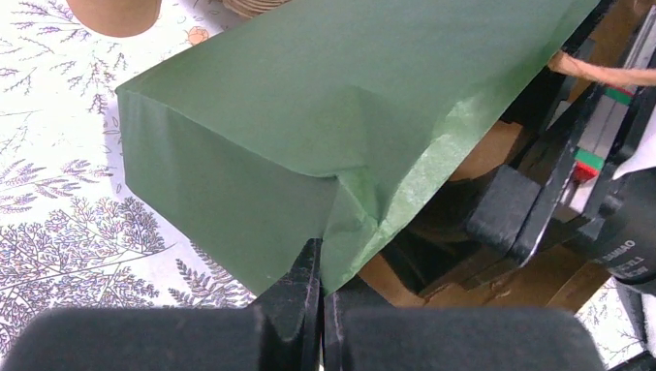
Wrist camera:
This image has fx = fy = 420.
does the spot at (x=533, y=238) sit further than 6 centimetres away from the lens Yes.
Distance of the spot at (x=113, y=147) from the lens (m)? Approximately 0.310 metres.
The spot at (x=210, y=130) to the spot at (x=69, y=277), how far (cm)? It's about 18.7 centimetres.
